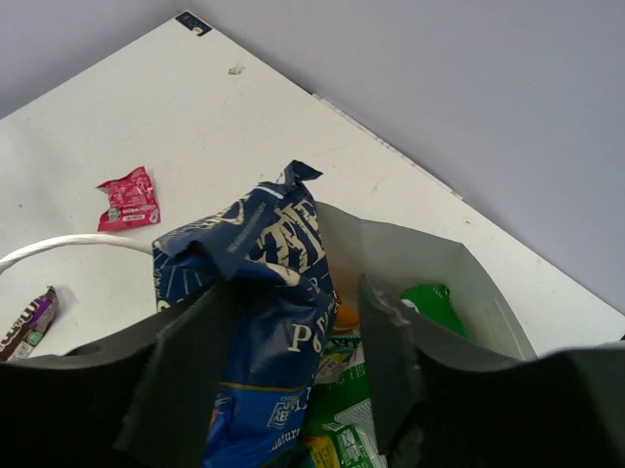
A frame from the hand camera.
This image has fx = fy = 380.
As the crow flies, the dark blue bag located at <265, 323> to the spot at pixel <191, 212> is 0.465 m.
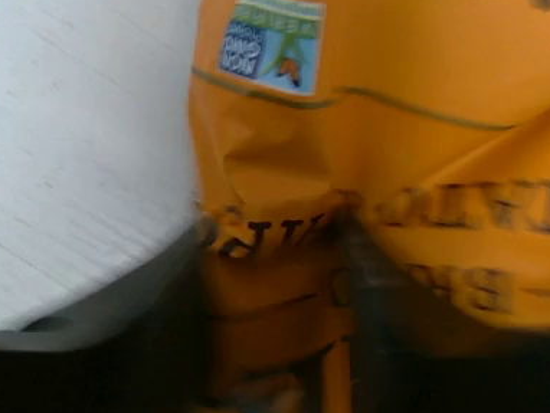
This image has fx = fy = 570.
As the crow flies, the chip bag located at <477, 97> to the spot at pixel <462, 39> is 0.014 m.
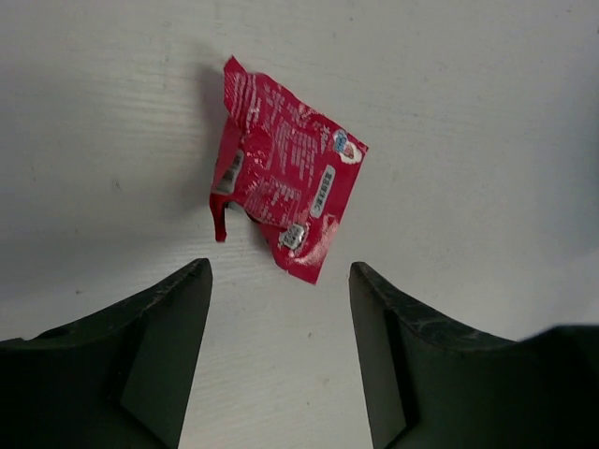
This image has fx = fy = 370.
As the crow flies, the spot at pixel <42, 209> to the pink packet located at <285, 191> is 0.105 m.
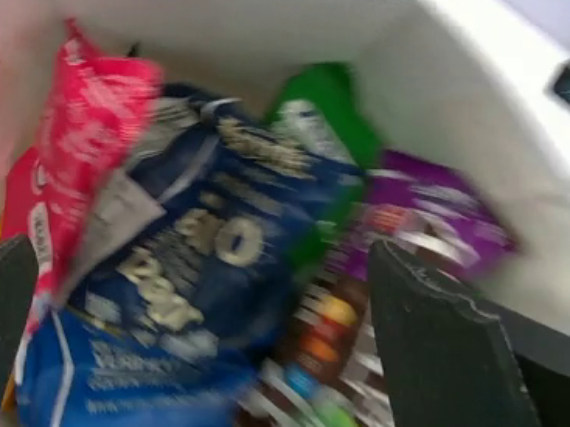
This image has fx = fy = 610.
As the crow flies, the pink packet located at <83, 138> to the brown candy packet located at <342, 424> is 0.118 m.
